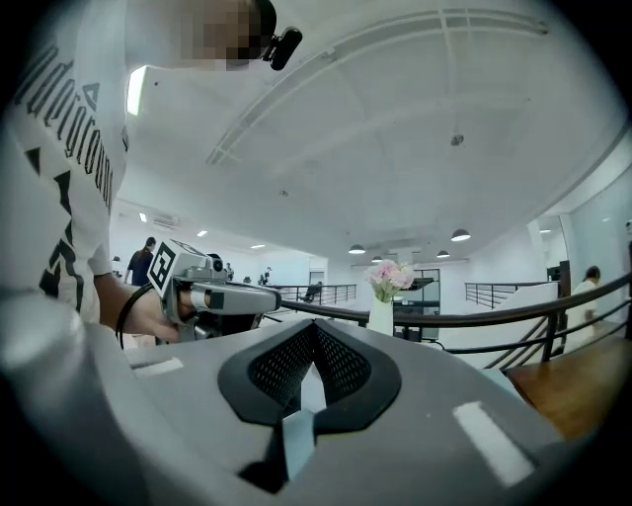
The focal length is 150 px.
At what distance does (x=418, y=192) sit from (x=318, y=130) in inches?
116.48

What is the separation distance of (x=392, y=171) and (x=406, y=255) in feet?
14.629

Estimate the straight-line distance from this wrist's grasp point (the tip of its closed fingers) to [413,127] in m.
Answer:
3.107

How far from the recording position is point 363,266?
744.1 cm

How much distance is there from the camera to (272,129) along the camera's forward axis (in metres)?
2.070

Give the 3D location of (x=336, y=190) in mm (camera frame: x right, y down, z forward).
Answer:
(491, -1432, 3646)

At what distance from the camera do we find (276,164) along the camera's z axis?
9.423ft

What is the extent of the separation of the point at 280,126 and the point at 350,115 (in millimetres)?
1113

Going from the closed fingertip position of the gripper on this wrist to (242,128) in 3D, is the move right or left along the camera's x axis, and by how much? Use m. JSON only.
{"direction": "left", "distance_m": 1.154}

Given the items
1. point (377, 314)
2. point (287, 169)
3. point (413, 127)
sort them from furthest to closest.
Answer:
point (287, 169) > point (413, 127) > point (377, 314)

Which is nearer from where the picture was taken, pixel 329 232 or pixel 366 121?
pixel 366 121

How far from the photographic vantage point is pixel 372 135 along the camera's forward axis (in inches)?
84.21

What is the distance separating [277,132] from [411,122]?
2.218 meters

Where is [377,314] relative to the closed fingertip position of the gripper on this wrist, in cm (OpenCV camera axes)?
(18.3, 14.5, 28.7)

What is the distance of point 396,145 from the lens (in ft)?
7.406

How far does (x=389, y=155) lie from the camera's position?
8.222 feet

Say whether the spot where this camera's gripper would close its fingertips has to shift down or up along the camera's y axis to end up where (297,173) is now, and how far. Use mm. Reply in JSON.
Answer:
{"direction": "up", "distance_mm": 1693}

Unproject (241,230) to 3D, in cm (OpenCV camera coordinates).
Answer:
(-176.7, -36.9, 326.8)

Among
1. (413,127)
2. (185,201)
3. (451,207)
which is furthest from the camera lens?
(451,207)

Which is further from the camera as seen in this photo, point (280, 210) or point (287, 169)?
point (280, 210)

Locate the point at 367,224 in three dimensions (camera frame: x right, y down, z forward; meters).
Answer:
(1.860, -0.793, 5.263)

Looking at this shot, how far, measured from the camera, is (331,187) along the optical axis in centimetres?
355.2

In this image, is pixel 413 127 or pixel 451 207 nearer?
pixel 413 127

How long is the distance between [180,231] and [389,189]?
7813mm

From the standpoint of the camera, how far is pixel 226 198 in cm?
288.6

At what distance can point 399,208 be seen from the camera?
4.127m

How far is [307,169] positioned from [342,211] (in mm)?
1953
